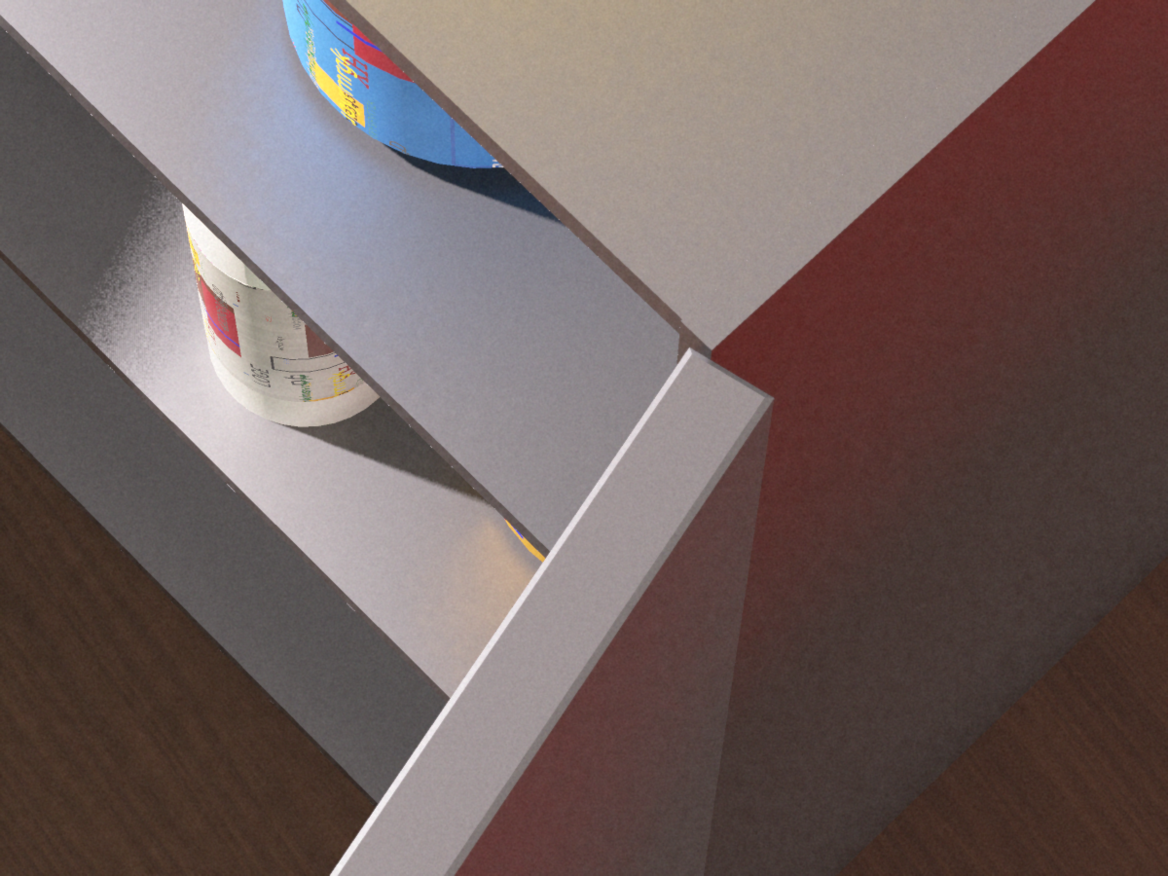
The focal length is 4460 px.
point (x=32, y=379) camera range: 111.3 cm.
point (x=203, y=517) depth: 110.1 cm.
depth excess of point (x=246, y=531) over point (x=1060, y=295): 32.2 cm.
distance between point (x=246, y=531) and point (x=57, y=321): 7.4 cm.
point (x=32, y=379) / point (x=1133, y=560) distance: 27.6 cm.
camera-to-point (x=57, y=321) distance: 111.8 cm.
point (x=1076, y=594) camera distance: 104.0 cm.
